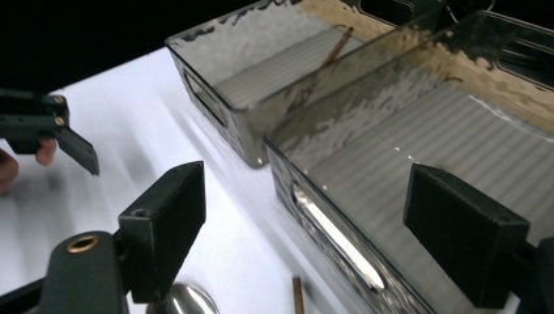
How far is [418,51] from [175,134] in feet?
0.848

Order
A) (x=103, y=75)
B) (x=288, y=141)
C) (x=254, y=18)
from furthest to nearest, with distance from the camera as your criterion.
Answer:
1. (x=103, y=75)
2. (x=254, y=18)
3. (x=288, y=141)

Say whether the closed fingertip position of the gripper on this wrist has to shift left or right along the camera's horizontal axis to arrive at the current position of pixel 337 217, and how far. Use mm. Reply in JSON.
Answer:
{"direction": "right", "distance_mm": 25}

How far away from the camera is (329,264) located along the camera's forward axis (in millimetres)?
211

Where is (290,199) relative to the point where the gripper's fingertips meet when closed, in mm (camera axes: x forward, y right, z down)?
(105, 2, 23)

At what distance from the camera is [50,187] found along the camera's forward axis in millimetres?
290

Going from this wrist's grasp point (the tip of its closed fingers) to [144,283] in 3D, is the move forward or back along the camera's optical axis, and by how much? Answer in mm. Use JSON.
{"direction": "back", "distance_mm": 47}

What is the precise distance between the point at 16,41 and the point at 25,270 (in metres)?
0.367

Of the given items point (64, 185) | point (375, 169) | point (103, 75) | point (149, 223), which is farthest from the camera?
point (103, 75)

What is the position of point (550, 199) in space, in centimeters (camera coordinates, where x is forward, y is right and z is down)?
(22.2, 21.6, 3.3)

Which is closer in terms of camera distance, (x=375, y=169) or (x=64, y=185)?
(x=375, y=169)

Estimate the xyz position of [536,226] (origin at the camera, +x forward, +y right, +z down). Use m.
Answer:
(0.210, 0.194, 0.051)

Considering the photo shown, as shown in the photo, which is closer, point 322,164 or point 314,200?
point 314,200

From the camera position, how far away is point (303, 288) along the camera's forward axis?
0.665ft

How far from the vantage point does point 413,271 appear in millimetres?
201

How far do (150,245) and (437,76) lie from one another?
1.089ft

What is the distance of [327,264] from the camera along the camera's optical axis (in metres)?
0.211

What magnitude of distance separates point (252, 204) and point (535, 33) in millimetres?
290

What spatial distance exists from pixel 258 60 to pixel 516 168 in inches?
11.98

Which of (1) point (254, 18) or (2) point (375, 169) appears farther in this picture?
(1) point (254, 18)

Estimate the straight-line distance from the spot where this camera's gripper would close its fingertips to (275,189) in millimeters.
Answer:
148

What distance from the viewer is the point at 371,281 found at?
16.4 cm

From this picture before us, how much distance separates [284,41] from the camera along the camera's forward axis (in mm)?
389

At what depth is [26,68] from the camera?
434 millimetres

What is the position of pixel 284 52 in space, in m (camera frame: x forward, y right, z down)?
(0.392, 0.011, -0.145)

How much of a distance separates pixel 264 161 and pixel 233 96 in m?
0.118

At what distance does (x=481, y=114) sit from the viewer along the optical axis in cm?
28.6
